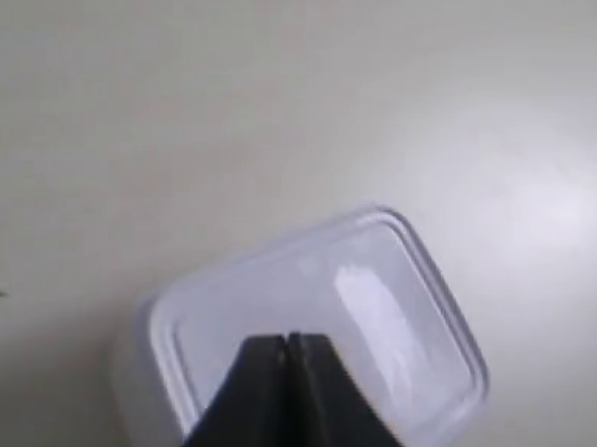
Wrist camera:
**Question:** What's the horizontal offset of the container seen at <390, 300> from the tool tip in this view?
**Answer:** Right 58mm

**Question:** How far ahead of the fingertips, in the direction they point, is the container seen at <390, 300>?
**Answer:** Around 262mm

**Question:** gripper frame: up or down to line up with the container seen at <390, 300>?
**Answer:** Down

